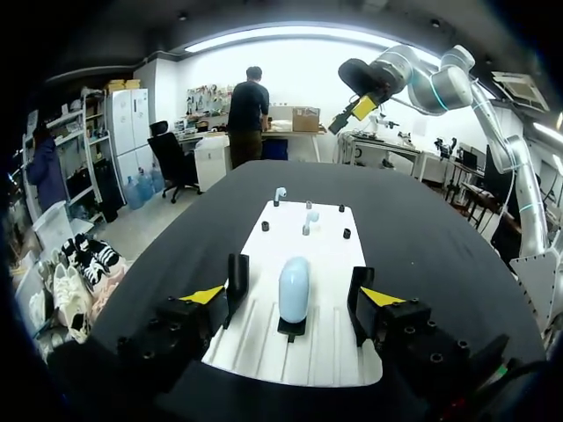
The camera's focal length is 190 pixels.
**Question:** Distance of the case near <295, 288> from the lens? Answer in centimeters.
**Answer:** The case near <295, 288> sits about 12.4 centimeters away.

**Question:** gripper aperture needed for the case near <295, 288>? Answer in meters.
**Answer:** Around 0.022 meters, I'd say.

